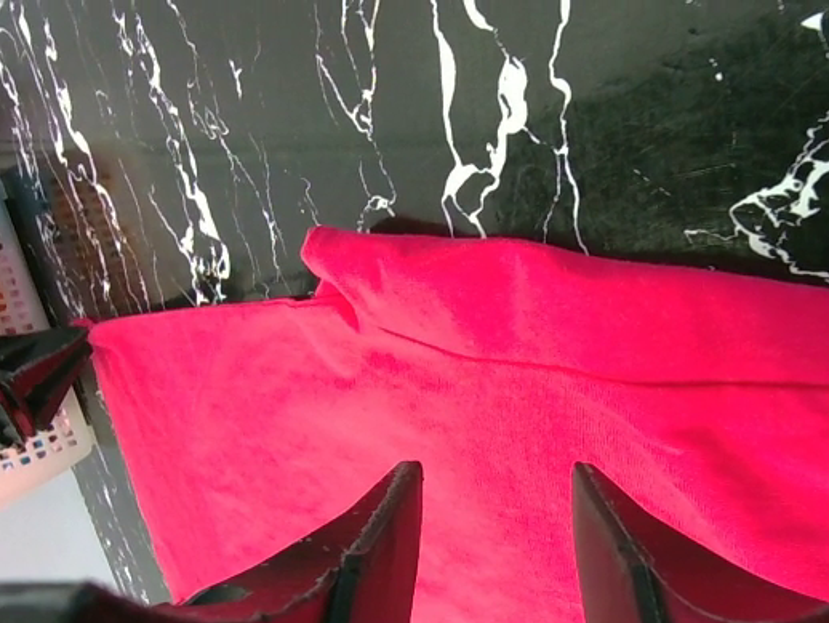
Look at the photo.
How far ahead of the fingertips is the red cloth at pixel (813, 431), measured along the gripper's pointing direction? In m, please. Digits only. 0.010
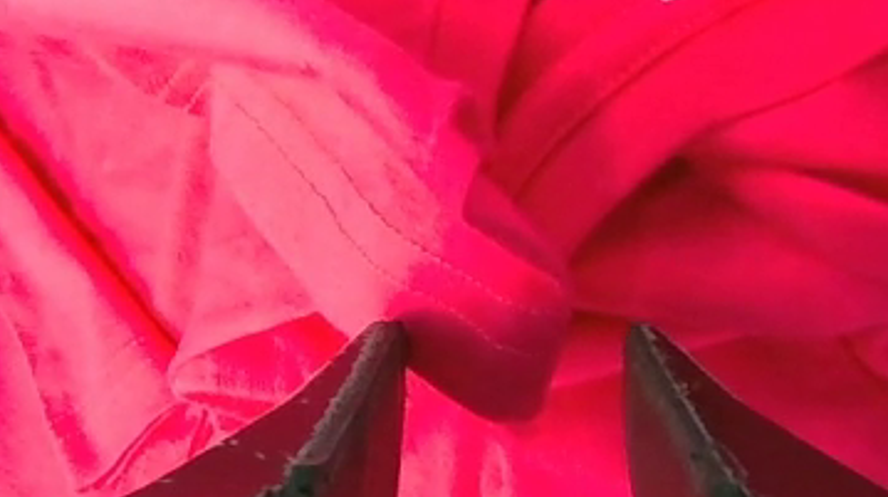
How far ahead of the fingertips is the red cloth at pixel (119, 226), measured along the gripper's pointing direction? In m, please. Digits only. 0.093
